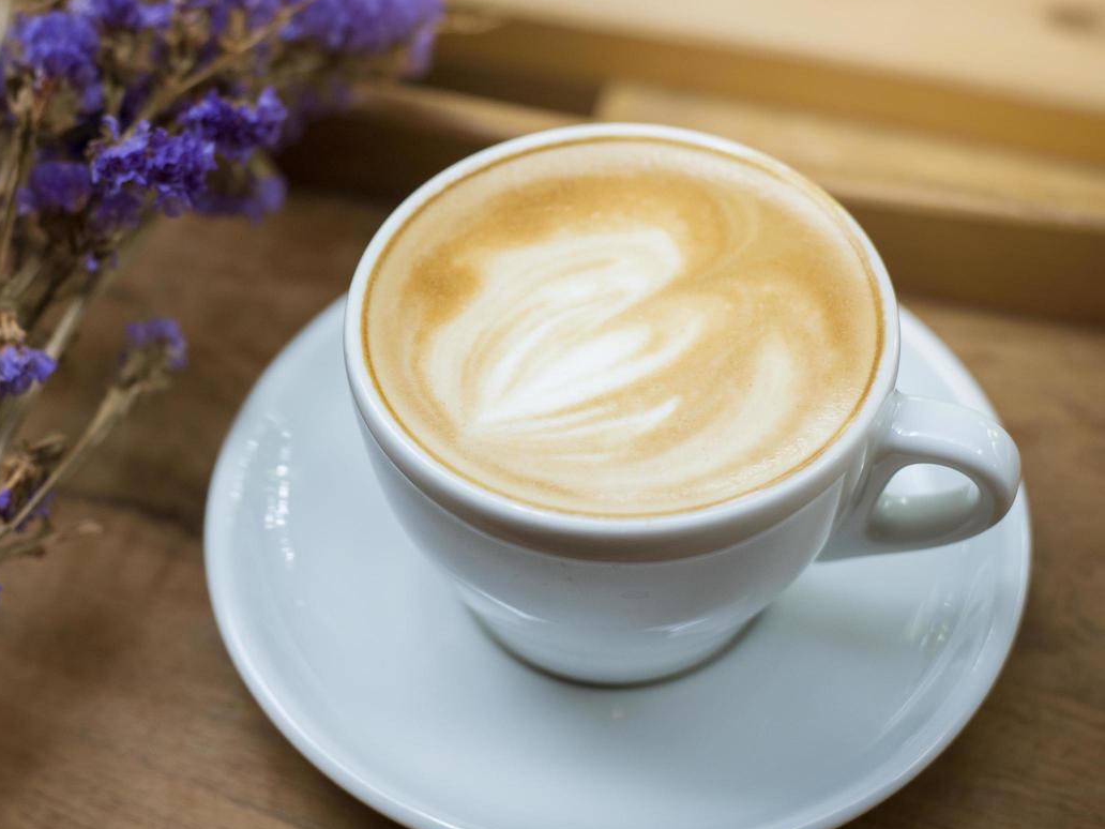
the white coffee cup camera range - 37.4 centimetres
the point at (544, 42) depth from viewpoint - 61.3 centimetres
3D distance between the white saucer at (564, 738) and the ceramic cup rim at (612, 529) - 6.3 centimetres
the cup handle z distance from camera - 40.1 centimetres
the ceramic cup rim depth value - 37.0 centimetres
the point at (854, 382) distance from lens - 38.8 centimetres
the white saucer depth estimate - 41.8 centimetres
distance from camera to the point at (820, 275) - 40.7 centimetres
